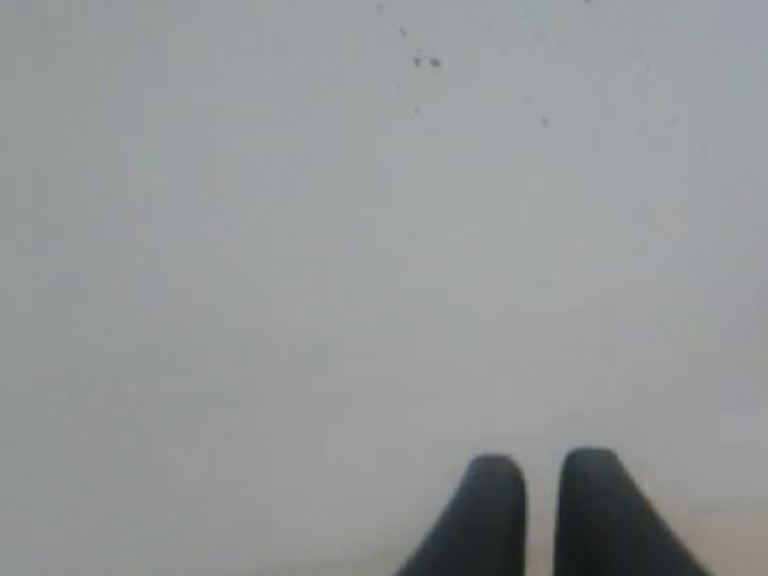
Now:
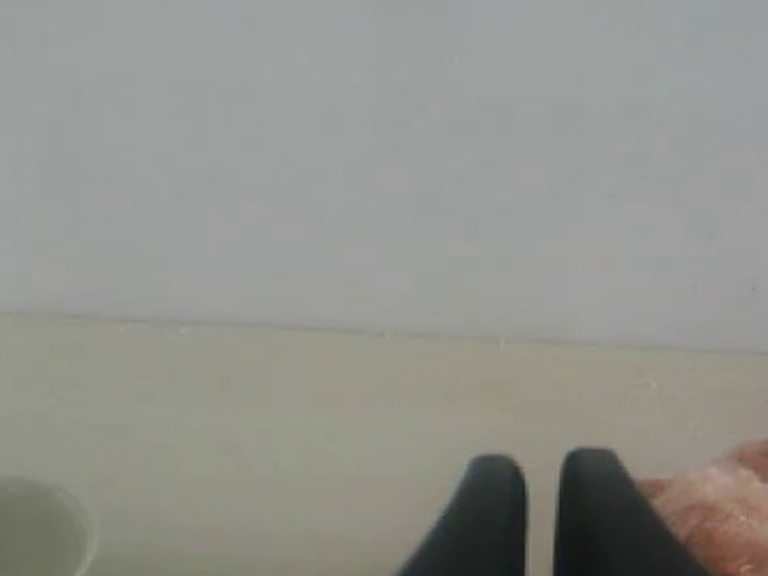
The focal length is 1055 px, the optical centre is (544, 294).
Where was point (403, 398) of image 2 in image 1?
out of view
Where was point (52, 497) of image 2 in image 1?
out of view
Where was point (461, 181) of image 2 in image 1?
[169, 433]
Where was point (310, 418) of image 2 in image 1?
out of view
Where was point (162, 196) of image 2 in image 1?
out of view
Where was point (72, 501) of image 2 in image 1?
out of view
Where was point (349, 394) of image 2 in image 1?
out of view
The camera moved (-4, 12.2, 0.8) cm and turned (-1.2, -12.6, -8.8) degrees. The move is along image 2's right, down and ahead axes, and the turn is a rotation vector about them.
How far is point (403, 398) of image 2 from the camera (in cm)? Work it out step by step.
In image 1: out of view, so can't triangulate
Depth ≈ 66.3 cm
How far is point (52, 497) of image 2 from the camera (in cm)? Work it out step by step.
In image 1: out of view, so can't triangulate
Depth ≈ 44.9 cm
